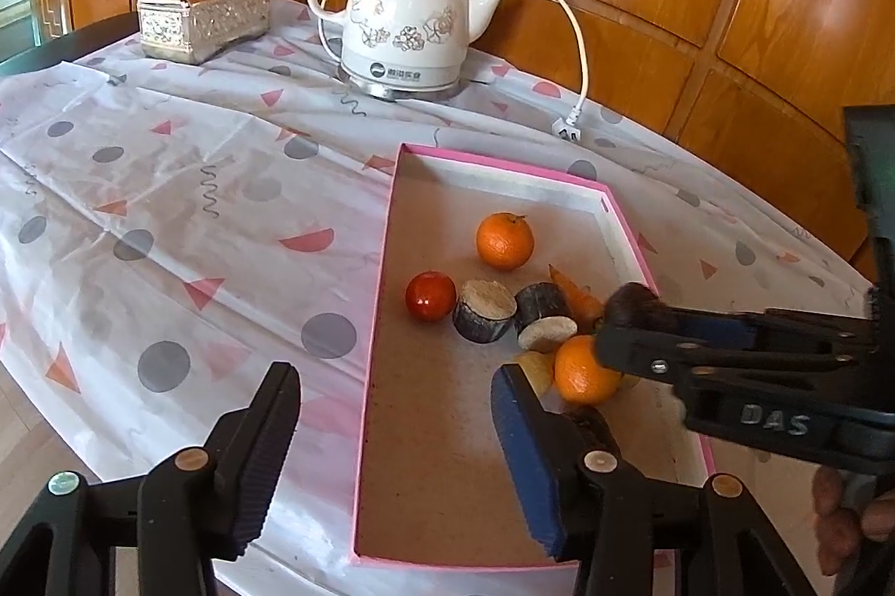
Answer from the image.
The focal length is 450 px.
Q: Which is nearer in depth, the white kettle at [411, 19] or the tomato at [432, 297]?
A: tomato
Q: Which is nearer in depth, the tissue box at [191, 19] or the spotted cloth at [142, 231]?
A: spotted cloth
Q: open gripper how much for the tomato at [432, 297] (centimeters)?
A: 2.9
